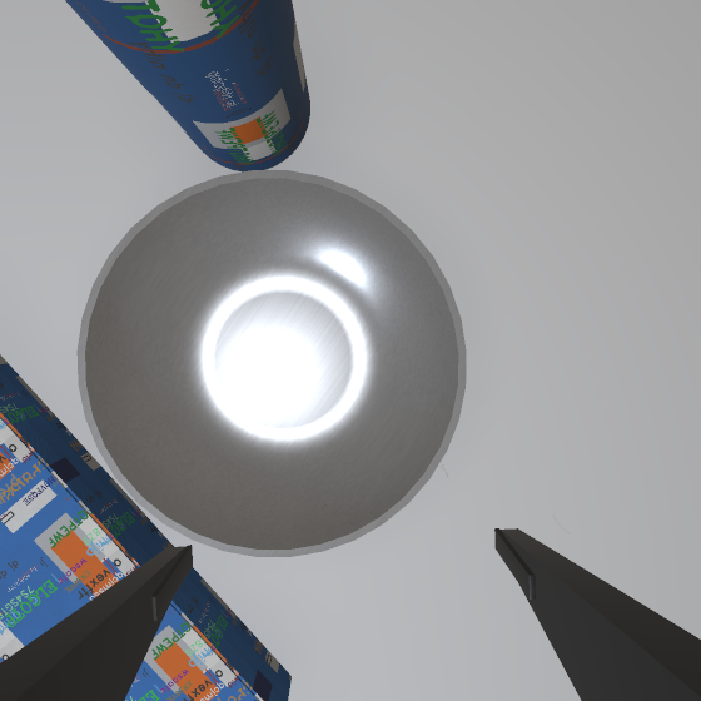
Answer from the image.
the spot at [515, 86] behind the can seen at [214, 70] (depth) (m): 0.093
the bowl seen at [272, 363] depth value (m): 0.231
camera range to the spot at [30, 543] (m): 0.210
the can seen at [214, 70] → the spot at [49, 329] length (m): 0.153
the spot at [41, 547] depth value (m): 0.210
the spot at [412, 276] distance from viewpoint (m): 0.208
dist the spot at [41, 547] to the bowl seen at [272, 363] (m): 0.117
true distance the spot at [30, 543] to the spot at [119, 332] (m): 0.091
